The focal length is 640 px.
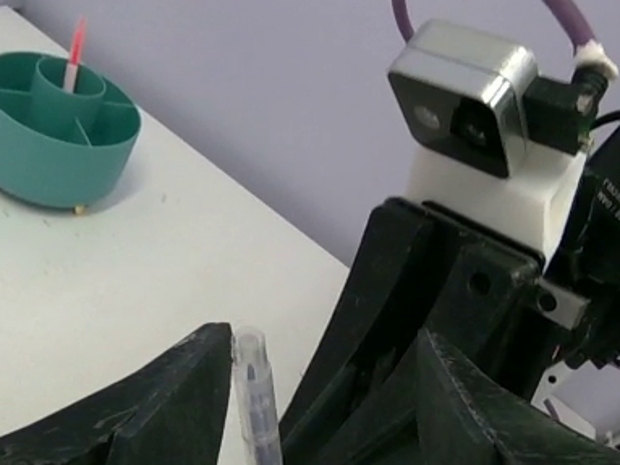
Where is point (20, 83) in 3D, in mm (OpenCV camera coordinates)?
(-283, -145, 645)

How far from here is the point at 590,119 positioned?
18.2 centimetres

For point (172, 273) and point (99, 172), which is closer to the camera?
point (99, 172)

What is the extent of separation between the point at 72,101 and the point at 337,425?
486 mm

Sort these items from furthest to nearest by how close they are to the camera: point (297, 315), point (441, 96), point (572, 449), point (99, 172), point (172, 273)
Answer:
point (297, 315) > point (172, 273) > point (99, 172) > point (441, 96) > point (572, 449)

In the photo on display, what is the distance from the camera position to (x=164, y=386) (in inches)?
4.04

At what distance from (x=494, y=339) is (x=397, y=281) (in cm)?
3.7

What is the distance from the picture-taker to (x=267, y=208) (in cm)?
83.5

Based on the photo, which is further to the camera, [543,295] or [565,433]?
[543,295]

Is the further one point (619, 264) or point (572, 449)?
point (619, 264)

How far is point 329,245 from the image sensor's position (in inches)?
34.03

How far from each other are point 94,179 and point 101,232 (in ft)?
0.195

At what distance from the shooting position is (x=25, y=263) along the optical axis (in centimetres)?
57.7

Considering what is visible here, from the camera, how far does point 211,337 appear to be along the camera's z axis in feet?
0.439

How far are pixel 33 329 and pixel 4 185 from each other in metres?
0.155

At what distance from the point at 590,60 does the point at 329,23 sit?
599 millimetres

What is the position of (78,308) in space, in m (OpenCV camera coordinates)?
(-0.204, 0.068, 0.568)

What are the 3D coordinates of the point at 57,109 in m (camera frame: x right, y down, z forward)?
(-0.230, -0.112, 0.599)

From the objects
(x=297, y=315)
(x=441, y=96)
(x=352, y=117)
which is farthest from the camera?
(x=352, y=117)

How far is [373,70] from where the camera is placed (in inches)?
29.59

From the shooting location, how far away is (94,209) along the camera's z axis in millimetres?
673

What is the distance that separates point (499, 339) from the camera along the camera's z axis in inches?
7.38

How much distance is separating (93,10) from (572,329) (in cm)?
83.8
